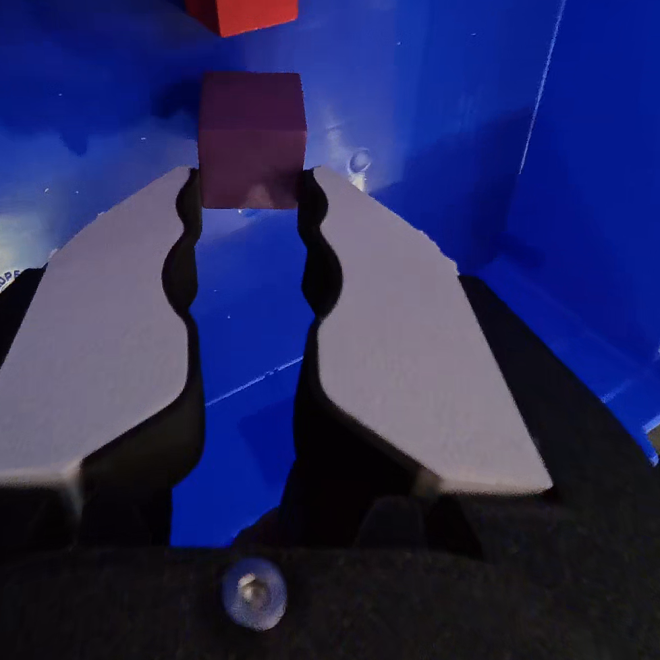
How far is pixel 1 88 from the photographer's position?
0.108 m

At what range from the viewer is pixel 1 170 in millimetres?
121

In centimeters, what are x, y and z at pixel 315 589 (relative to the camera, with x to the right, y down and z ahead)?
(-0.2, 2.2, 5.6)

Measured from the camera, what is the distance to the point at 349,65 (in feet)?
0.518

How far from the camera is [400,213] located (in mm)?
221

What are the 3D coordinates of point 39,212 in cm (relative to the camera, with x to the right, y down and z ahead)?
(-7.9, -3.2, 13.4)

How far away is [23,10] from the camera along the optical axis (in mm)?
99

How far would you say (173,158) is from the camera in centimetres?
14.6

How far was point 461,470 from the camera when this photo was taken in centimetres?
7.1

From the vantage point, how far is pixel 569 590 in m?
0.064

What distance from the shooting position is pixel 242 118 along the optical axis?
116mm
